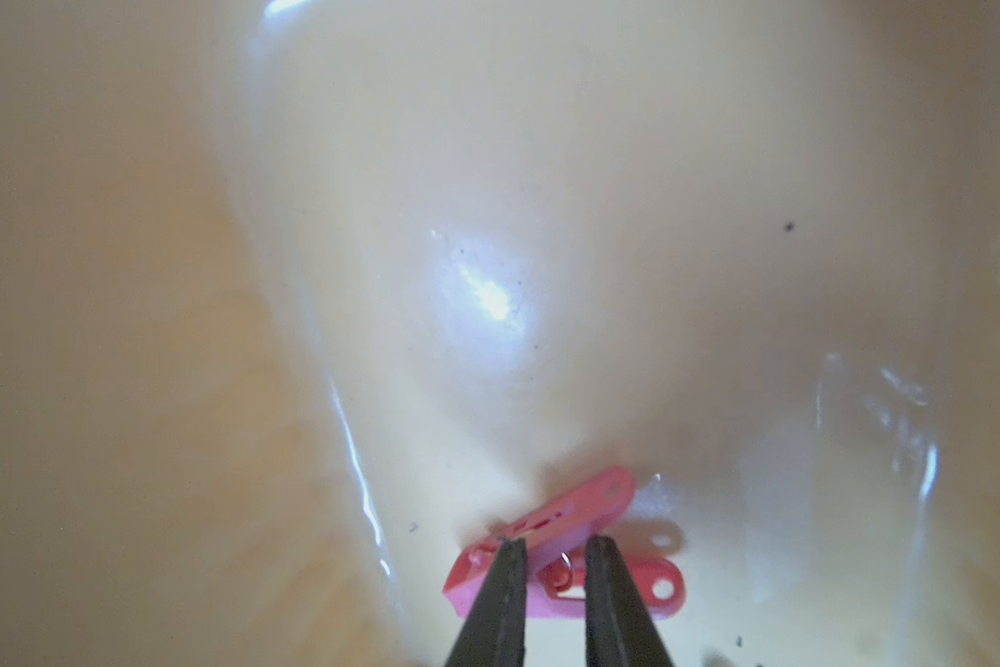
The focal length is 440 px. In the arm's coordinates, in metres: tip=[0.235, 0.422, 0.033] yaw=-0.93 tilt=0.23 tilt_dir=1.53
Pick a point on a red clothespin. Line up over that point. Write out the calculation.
Red clothespin: pixel (555, 531)
Spot straight below the gripper: (563, 532)
Error right in the picture ≈ -0.002 m
Error up in the picture ≈ -0.001 m
Picture right, in the arm's axes = (cos(yaw), sin(yaw)) = (cos(-0.93), sin(-0.93)) = (0.598, -0.802)
Picture up, in the arm's axes = (-sin(yaw), cos(yaw)) = (0.802, 0.598)
Move = error right · picture right + error up · picture up = -0.002 · (0.598, -0.802) + (-0.001) · (0.802, 0.598) = (-0.002, 0.001) m
New position = tip + move = (0.235, 0.422) + (-0.002, 0.001) = (0.233, 0.423) m
Distance to move = √((-0.002)² + 0.001²) = 0.002 m
Lined up before moving (within 0.02 m)? 0.002 < 0.02, so yes
